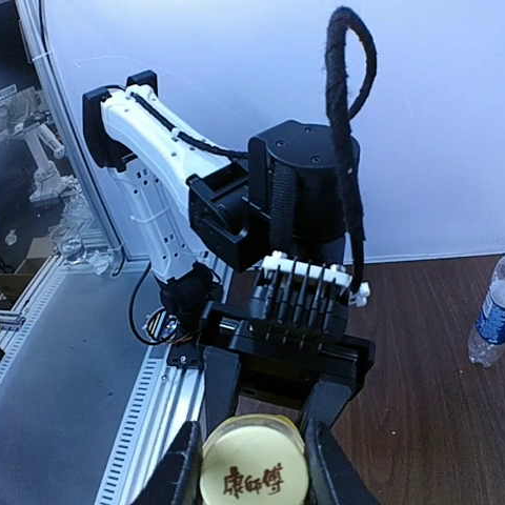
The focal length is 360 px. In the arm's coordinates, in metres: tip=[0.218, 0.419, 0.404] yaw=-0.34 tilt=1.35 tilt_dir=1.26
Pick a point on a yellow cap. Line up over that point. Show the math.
Yellow cap: pixel (255, 463)
Spot straight below the gripper: (253, 441)
Error right in the picture: about 0.001 m
Error up in the picture: about -0.009 m
Picture right, in the arm's axes = (cos(yaw), sin(yaw)) = (cos(-0.34), sin(-0.34)) = (0.943, -0.333)
Picture up, in the arm's axes = (-sin(yaw), cos(yaw)) = (0.333, 0.943)
Move = error right * picture right + error up * picture up = 0.001 * (0.943, -0.333) + (-0.009) * (0.333, 0.943) = (-0.002, -0.009) m
Goal = tip + move = (0.218, 0.419) + (-0.002, -0.009) = (0.216, 0.410) m
Distance to move = sqrt((-0.002)^2 + (-0.009)^2) = 0.009 m
Already lined up (within 0.02 m)? 0.009 < 0.02, so yes
